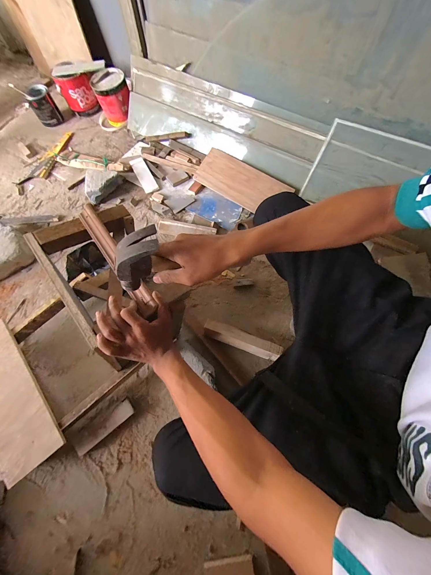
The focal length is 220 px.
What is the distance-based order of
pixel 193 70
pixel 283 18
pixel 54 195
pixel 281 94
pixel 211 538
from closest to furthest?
pixel 211 538 < pixel 283 18 < pixel 281 94 < pixel 193 70 < pixel 54 195

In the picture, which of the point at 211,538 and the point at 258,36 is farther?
the point at 258,36

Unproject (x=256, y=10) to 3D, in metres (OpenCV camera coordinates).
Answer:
(0.116, -0.778, 0.622)

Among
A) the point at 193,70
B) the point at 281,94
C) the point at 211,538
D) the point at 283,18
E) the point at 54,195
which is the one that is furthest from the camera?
the point at 54,195

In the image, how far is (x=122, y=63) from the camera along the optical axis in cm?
102.5

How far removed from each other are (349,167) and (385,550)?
92.2 cm

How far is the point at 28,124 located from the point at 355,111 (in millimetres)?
1380

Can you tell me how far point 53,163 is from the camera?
3.170 ft

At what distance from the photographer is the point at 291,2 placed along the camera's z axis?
1.931 ft

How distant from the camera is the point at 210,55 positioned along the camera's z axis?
77.3 cm

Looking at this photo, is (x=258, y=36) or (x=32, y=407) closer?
(x=32, y=407)

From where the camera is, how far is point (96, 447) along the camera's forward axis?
59.7 centimetres

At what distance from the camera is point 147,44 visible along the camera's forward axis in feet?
2.809

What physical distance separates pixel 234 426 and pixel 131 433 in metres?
0.469

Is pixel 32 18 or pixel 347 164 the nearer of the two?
pixel 347 164

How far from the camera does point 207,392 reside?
339 millimetres

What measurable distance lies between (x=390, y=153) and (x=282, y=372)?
788 millimetres

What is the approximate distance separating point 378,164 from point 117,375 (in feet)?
3.423

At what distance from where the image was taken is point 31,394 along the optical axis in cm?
58.3

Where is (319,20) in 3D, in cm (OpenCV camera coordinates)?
(27.7, -71.6, 59.2)

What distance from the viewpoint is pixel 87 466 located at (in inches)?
22.97

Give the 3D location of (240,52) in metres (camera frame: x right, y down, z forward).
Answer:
(0.080, -0.757, 0.712)

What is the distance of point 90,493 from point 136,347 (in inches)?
18.68
